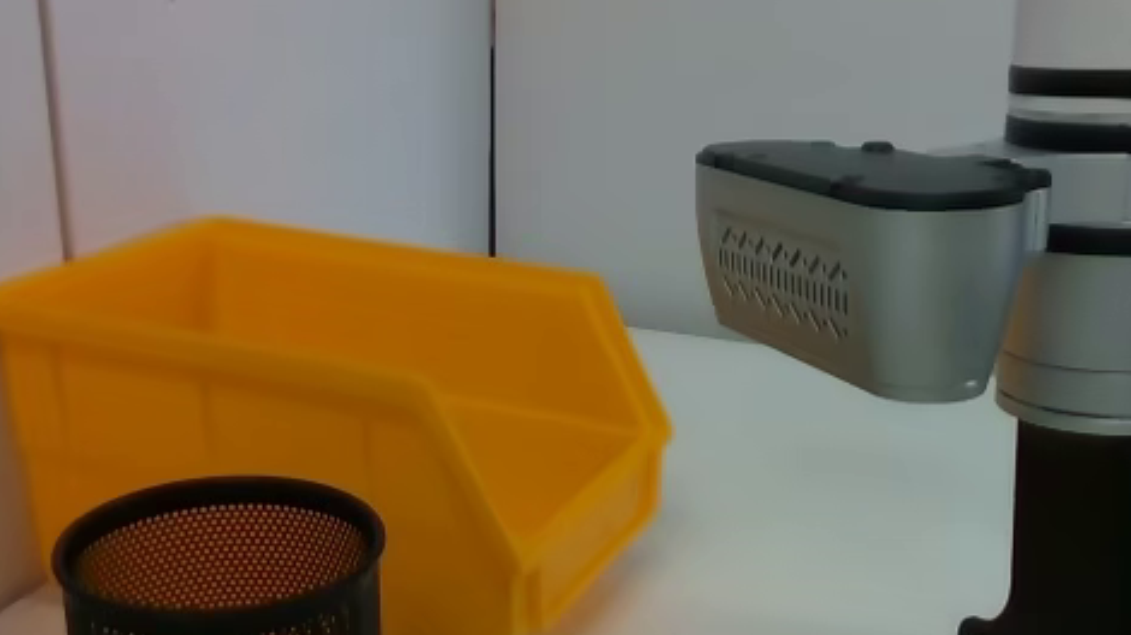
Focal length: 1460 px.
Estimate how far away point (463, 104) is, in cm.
89.0
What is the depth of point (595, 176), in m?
0.929
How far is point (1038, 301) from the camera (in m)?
0.330
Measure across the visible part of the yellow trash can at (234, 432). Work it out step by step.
Real span ≈ 24.5 cm
Edge pixels: (3, 396), (659, 499)
Span in pixels = sqrt((659 - 3)^2 + (499 - 396)^2) = 664 px
